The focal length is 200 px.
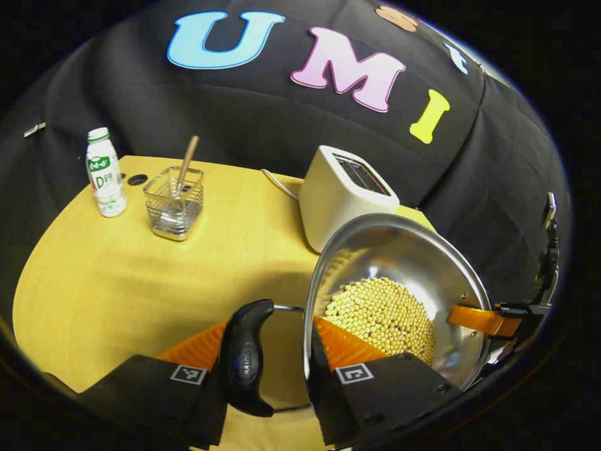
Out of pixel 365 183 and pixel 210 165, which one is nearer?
pixel 365 183

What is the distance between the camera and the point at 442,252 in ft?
0.729

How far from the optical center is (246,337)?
0.092m

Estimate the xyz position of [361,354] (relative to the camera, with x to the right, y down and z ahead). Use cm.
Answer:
(3.4, 7.3, 8.0)

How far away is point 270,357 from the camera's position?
0.207 metres

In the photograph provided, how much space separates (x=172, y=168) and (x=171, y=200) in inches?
4.18

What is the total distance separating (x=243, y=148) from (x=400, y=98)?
2.014 ft

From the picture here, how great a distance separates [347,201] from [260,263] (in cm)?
18.2

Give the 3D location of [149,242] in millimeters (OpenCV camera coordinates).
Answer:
(-254, 31, 276)

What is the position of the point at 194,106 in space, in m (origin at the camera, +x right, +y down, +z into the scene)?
(-0.311, -0.423, 0.459)

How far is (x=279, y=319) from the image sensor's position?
0.260 m

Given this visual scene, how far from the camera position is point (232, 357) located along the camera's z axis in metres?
0.075

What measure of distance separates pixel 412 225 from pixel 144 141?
0.752 metres

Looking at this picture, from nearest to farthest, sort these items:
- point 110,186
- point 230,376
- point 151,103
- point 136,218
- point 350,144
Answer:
point 230,376 → point 110,186 → point 136,218 → point 151,103 → point 350,144

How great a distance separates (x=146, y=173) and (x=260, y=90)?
42.7cm

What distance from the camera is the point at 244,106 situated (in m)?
0.506

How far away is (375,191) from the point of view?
0.316m

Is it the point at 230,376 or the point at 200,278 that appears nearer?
the point at 230,376

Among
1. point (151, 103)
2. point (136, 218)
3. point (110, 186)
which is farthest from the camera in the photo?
point (151, 103)

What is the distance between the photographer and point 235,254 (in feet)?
1.088

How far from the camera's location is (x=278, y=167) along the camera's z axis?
0.691 metres

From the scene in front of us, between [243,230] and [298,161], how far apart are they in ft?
1.378

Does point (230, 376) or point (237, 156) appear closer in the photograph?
point (230, 376)
